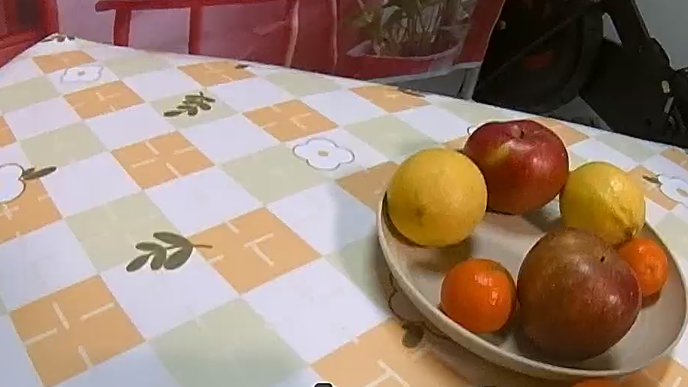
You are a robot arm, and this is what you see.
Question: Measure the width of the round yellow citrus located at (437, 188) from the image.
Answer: 56 mm

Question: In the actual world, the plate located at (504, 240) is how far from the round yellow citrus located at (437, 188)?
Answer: 73 mm

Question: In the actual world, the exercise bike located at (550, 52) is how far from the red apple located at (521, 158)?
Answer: 1141 mm

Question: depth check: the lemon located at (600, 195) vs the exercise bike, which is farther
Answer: The exercise bike

